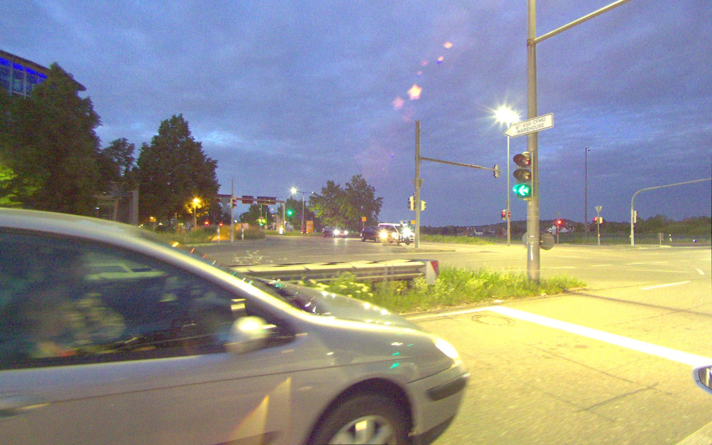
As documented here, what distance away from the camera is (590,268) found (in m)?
14.7

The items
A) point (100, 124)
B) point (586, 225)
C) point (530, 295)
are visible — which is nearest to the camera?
point (530, 295)

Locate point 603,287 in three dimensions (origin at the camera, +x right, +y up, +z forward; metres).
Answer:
(6.54, -1.59, 9.76)

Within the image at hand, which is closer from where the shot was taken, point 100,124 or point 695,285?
point 695,285

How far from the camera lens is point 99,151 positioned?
27740mm

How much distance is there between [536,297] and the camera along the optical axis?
7920 millimetres

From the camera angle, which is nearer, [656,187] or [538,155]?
[538,155]

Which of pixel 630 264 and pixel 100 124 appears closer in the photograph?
pixel 630 264

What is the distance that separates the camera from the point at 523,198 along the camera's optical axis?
368 inches

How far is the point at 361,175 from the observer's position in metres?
71.9

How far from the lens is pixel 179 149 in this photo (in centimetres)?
3928

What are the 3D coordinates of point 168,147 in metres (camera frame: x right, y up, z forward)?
(-20.60, 8.12, 39.53)

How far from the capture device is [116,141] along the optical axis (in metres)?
30.6

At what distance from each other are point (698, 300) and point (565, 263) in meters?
8.80

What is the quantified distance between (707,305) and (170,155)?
4139 cm

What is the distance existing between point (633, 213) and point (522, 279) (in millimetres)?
35283

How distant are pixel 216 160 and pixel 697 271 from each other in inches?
1732

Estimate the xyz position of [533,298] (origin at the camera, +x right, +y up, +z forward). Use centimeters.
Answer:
(377, -152, 788)

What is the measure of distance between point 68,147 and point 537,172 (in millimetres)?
29506

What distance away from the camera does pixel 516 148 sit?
9.83 metres

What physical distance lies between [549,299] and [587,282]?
374 cm

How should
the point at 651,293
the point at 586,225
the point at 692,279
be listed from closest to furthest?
1. the point at 651,293
2. the point at 692,279
3. the point at 586,225

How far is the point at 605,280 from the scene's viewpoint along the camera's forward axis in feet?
36.4
